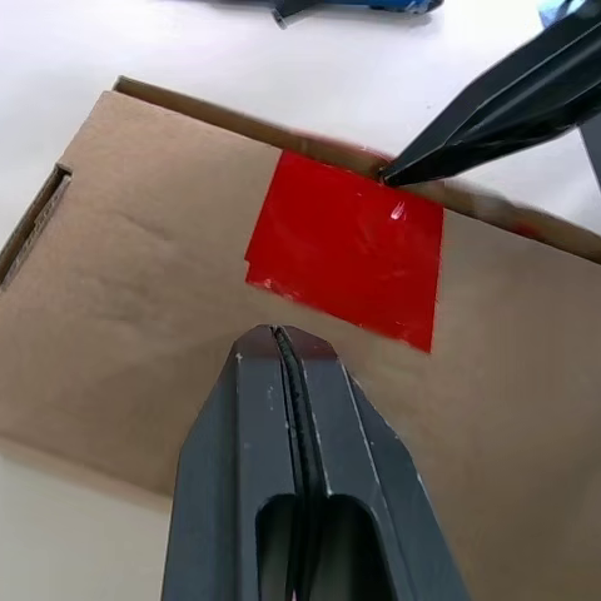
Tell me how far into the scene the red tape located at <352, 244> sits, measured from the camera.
11.5 cm

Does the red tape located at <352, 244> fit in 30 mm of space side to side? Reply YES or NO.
NO

